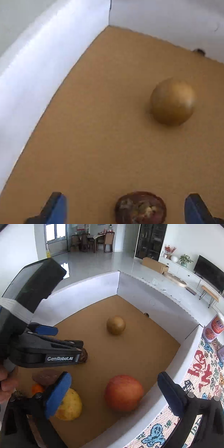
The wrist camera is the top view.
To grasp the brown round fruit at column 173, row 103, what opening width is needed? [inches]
1.7 inches
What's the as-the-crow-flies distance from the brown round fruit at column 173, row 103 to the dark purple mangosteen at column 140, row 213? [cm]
Approximately 10.1 centimeters.
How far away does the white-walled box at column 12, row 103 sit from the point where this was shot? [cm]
Around 15.6 centimeters.
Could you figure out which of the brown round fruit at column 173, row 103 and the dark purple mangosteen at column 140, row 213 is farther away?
The brown round fruit is deeper.
